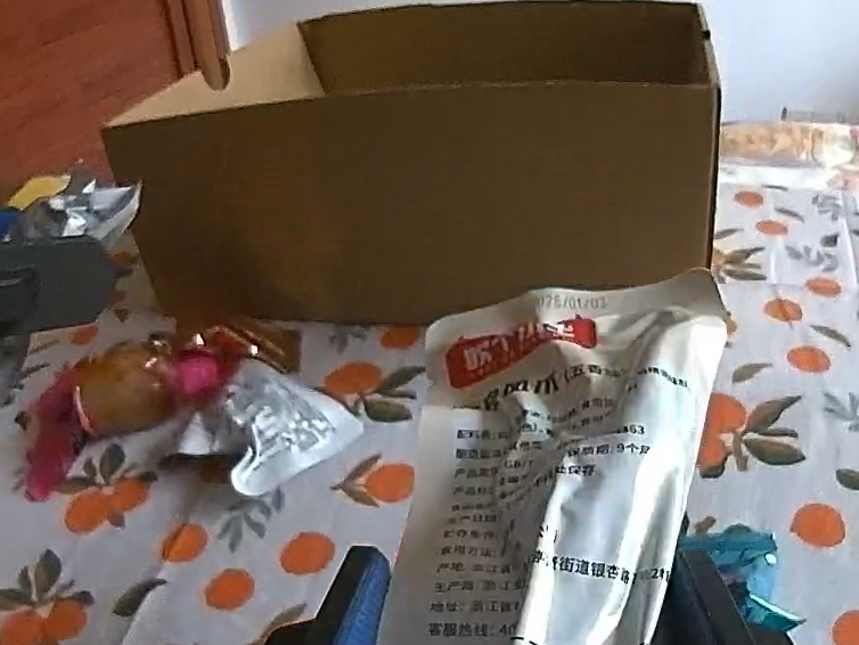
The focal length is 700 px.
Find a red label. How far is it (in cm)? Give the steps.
Location: (472, 360)
Endpoints: (447, 368), (594, 322)
Size in the image = √((594 - 447)² + (368 - 322)²) = 154 px
Actual size ≈ 3.6 cm
Distance from the camera = focal length · actual size / size in the image = 700 · 3.6 / 154 = 16.4 cm
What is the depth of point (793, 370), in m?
0.302
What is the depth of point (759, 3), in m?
1.736
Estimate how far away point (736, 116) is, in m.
1.970
